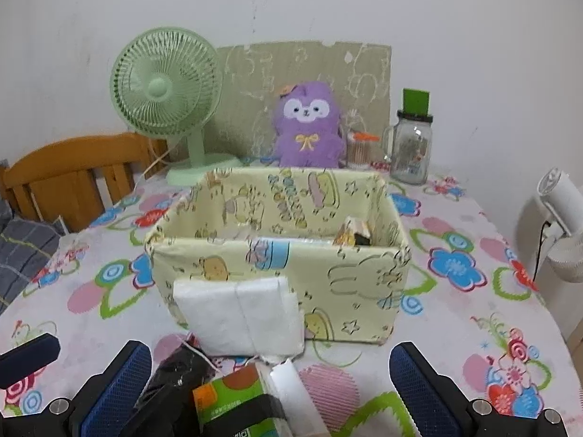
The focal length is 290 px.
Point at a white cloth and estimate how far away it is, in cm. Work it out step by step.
Pixel: (236, 318)
Edge pixels: (186, 321), (303, 318)
Apparent size = sqrt((303 - 186)^2 + (321 - 318)^2) = 117 px
Real size ≈ 8.7 cm
Depth = focal length * real size / apparent size = 290 * 8.7 / 117 = 21.6 cm
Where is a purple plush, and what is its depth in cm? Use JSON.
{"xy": [307, 114], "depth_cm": 52.2}
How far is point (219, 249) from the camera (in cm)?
19.6
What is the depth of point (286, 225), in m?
0.343
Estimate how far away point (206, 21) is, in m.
0.501
